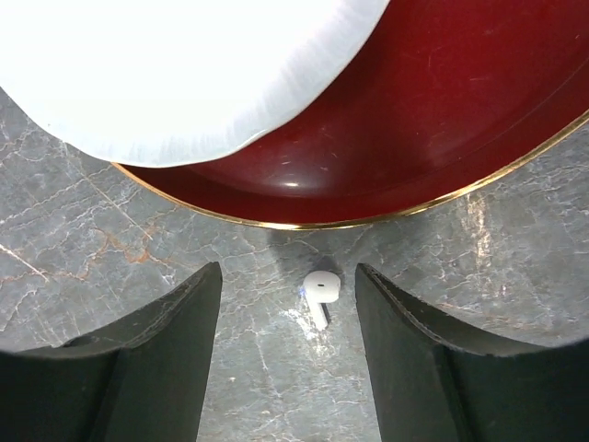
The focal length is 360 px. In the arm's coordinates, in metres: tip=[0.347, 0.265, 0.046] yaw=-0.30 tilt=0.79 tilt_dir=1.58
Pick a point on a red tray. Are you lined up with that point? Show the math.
Red tray: pixel (461, 89)
Going straight down, the gripper lands at: (308, 255)
Offset right in the image ≈ 0.066 m
Offset up in the image ≈ 0.074 m
Image right, in the arm's axes = (cos(yaw), sin(yaw)) = (cos(-0.30), sin(-0.30)) = (0.955, -0.296)
Image up, in the arm's axes = (-sin(yaw), cos(yaw)) = (0.296, 0.955)
Move = offset right × image right + offset up × image up = 0.066 × (0.955, -0.296) + 0.074 × (0.296, 0.955) = (0.085, 0.051) m
Target = tip + move = (0.347, 0.265) + (0.085, 0.051) = (0.432, 0.316) m
Length of the move = √(0.085² + 0.051²) = 0.099 m
Lined up (within 0.02 m)? 0.099 ≥ 0.02, so no
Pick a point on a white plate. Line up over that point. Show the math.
White plate: pixel (150, 83)
Going straight down, the gripper lands at: (308, 255)
Offset right in the image ≈ -0.062 m
Offset up in the image ≈ 0.080 m
Image right, in the arm's axes = (cos(yaw), sin(yaw)) = (cos(-0.30), sin(-0.30)) = (0.955, -0.296)
Image up, in the arm's axes = (-sin(yaw), cos(yaw)) = (0.296, 0.955)
Move = offset right × image right + offset up × image up = -0.062 × (0.955, -0.296) + 0.080 × (0.296, 0.955) = (-0.036, 0.095) m
Target = tip + move = (0.347, 0.265) + (-0.036, 0.095) = (0.311, 0.360) m
Length of the move = √((-0.036)² + 0.095²) = 0.102 m
Lined up already (within 0.02 m)? 0.102 ≥ 0.02, so no
